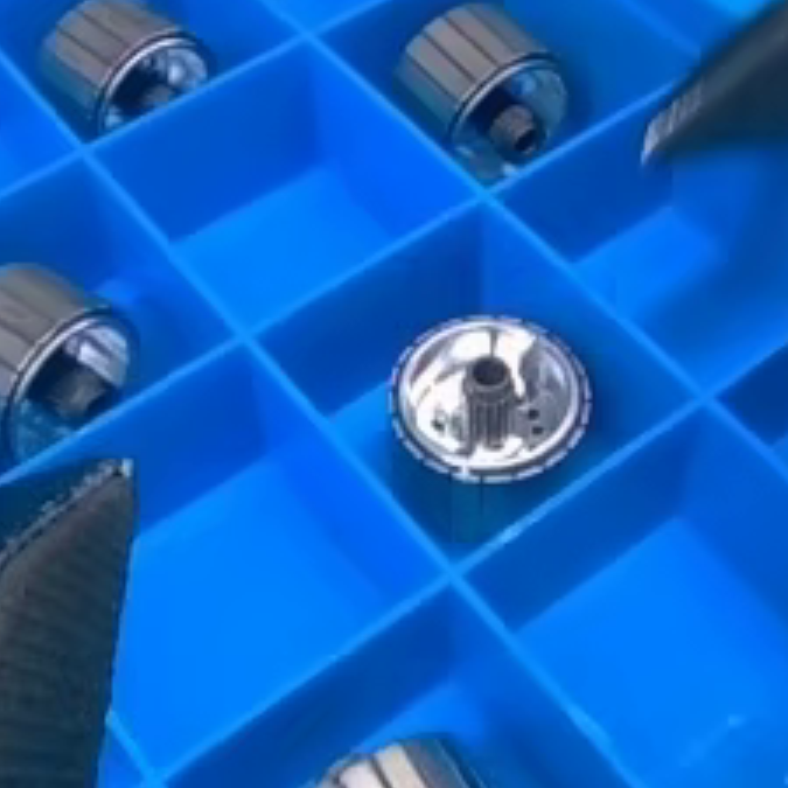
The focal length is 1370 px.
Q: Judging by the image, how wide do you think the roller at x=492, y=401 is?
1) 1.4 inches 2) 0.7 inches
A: 1) 1.4 inches
